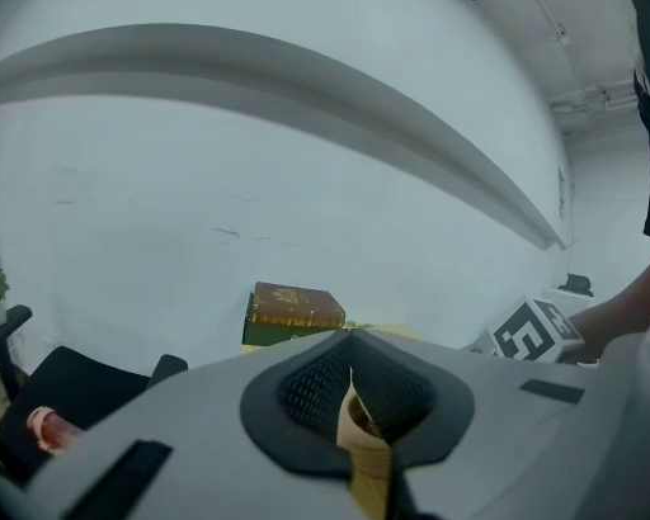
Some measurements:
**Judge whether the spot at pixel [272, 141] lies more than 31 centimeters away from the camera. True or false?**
True.

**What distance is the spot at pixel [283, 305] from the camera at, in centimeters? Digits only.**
43.9

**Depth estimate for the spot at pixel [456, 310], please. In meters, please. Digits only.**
0.878

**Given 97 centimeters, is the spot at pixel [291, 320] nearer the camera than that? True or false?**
True.

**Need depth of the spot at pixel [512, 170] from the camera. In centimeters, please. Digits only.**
63.5

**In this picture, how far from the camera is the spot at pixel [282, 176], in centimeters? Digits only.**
51.2

